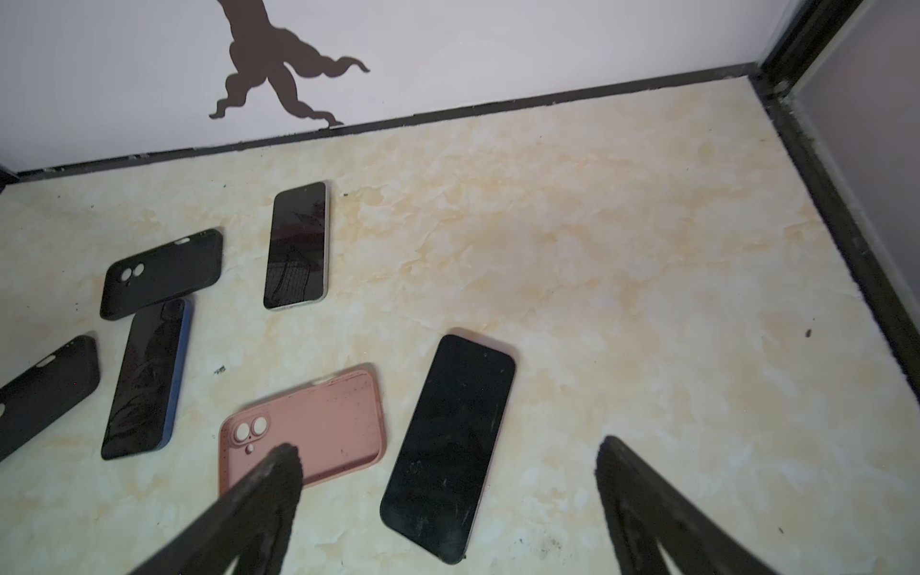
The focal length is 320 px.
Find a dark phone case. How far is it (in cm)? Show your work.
Pixel: (180, 266)
Edge pixels: (102, 295), (222, 253)
Apparent size = sqrt((222 - 102)^2 + (295 - 253)^2) = 127 px
Actual size: about 16.1 cm
Depth = focal length * actual size / apparent size = 320 * 16.1 / 127 = 40.6 cm
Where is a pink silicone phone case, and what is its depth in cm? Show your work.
Pixel: (327, 418)
Edge pixels: (219, 466), (381, 411)
Apparent size = sqrt((381 - 219)^2 + (466 - 411)^2) = 171 px
Actual size: about 15.5 cm
Depth = focal length * actual size / apparent size = 320 * 15.5 / 171 = 29.0 cm
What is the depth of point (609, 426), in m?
0.25
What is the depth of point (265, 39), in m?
0.39
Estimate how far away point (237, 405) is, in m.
0.31
